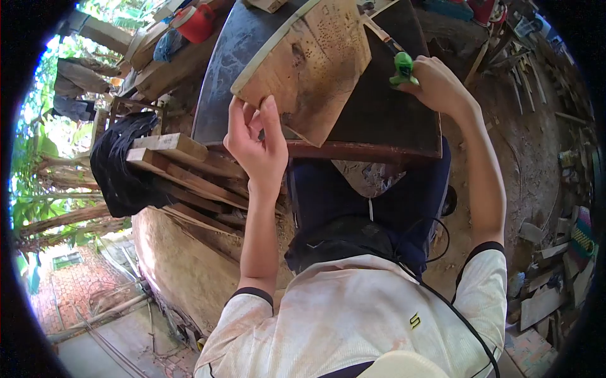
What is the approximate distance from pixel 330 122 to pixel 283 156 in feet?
0.524

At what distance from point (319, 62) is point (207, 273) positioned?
156.1 cm

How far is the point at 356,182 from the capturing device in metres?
1.070

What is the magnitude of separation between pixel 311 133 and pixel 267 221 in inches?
6.66

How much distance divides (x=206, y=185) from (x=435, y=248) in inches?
50.76

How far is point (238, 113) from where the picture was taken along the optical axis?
203mm

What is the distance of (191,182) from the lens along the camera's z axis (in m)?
0.537

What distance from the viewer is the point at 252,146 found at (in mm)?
225

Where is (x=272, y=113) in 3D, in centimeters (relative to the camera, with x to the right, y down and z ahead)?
(-4.1, -9.7, 21.3)

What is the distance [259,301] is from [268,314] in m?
0.031

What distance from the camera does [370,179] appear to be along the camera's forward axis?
105.3 centimetres

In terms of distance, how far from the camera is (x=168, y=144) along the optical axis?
347mm

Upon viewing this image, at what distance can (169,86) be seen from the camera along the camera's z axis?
99.6 centimetres

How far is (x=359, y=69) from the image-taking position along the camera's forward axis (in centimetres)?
33.4

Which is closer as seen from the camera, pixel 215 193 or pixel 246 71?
pixel 246 71

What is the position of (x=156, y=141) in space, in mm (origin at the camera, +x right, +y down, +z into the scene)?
(-378, -136, 364)

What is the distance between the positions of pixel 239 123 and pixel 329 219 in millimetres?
364

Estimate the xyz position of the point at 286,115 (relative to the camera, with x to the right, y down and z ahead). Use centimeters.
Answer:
(-2.8, -11.0, 25.1)

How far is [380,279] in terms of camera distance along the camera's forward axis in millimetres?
333
